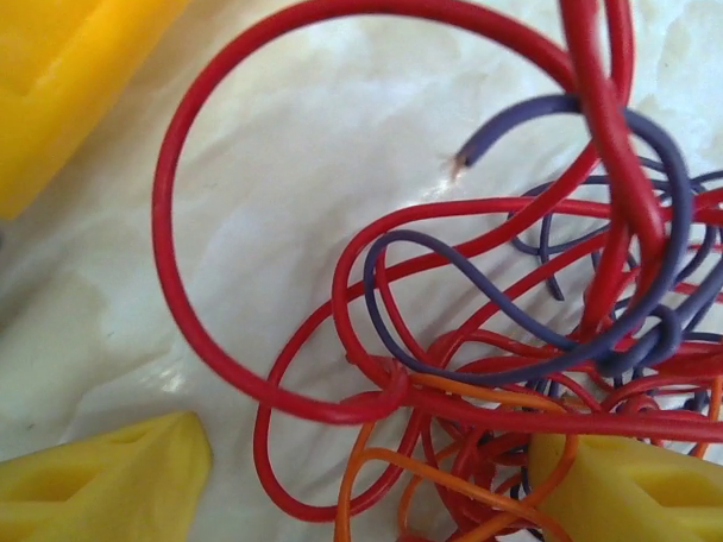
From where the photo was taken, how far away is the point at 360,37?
0.102m

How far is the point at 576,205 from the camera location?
0.098m

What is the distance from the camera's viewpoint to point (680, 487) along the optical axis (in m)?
0.071

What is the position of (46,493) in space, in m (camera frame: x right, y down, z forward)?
(-0.049, 0.034, 0.071)

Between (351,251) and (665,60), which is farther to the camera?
(665,60)

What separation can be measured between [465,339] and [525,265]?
0.024 meters

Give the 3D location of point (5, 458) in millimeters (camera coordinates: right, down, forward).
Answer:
(-65, 34, 83)

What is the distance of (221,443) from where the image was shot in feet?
0.301

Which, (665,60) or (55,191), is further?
(665,60)

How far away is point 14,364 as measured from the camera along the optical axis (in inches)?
3.31

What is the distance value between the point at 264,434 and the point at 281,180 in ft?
0.166

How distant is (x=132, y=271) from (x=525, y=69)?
9.8 cm

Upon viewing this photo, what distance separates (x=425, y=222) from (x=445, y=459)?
0.052 m

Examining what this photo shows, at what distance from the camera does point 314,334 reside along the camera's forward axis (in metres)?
0.097

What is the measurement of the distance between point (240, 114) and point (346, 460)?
7.5cm

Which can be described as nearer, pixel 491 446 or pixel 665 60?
pixel 491 446

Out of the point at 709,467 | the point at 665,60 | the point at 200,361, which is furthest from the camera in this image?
the point at 665,60

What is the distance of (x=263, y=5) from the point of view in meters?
0.097

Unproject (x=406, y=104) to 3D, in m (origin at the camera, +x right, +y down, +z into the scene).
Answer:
(0.010, -0.037, 0.103)

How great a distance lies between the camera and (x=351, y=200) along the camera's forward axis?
0.100m

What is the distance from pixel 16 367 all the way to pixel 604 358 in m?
0.099

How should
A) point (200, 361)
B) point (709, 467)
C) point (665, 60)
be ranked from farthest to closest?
1. point (665, 60)
2. point (200, 361)
3. point (709, 467)

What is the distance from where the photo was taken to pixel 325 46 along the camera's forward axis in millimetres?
100
